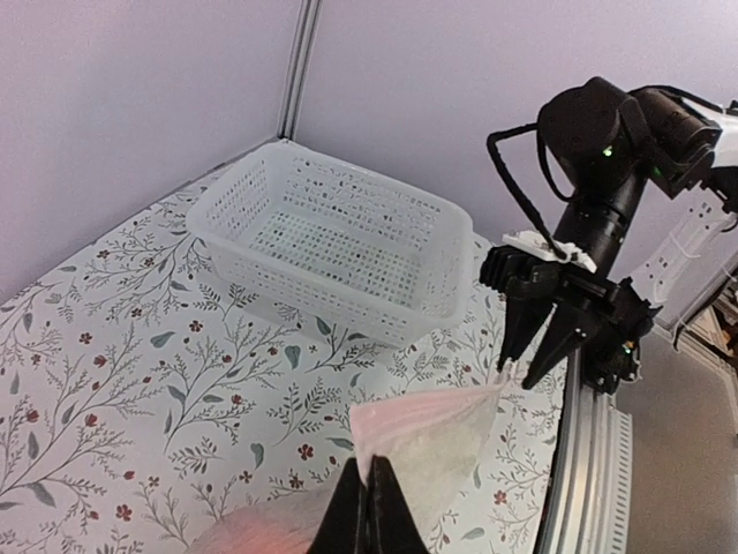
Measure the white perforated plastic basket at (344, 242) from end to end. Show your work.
Actual span ≈ 35.0 cm
Endpoints: (209, 189), (469, 292)
Span in the image = sqrt((469 - 209)^2 + (292 - 189)^2) = 280 px
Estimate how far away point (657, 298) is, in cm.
47.2
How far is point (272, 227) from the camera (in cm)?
61.0
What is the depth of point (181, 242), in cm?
53.6
